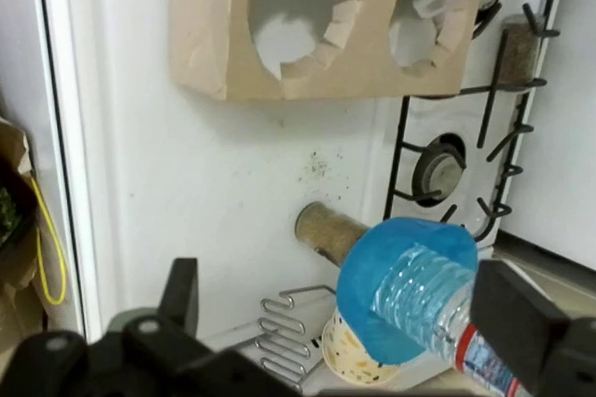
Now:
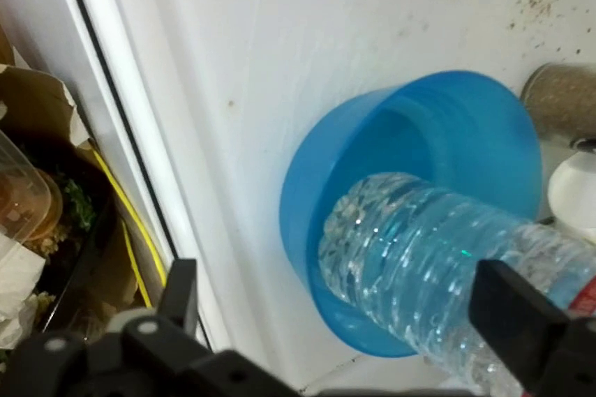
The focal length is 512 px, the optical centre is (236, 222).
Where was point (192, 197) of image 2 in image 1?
[99, 240]
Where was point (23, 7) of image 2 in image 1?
out of view
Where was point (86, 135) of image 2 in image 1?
[30, 168]
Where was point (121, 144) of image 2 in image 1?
[60, 191]
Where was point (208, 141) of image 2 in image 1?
[114, 212]
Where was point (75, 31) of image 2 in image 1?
[49, 122]
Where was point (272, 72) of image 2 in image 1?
[158, 183]
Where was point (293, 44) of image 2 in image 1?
[173, 171]
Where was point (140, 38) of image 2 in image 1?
[91, 156]
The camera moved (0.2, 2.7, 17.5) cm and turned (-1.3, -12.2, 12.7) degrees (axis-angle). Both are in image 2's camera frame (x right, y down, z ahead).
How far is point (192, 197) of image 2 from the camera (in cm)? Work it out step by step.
Same point in image 1: (99, 240)
Lens distortion: small
Without the rotation = (99, 240) rotated by (1.3, 12.2, -12.7) degrees = (216, 245)
Disparity in y = 245 - 197 = 48 px
Pixels from centre = 245 - 222 = 23 px
Depth = (focal length * move down - pixels from centre * move ahead) / disparity = (512 * 2.7 - 23 * 17.5) / 48 = (1382.4 - 402.5) / 48 = 979.9 / 48 = 20.4 cm
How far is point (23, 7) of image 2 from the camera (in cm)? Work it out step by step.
Same point in image 1: out of view, so can't triangulate
Depth by eye ≈ 40.0 cm
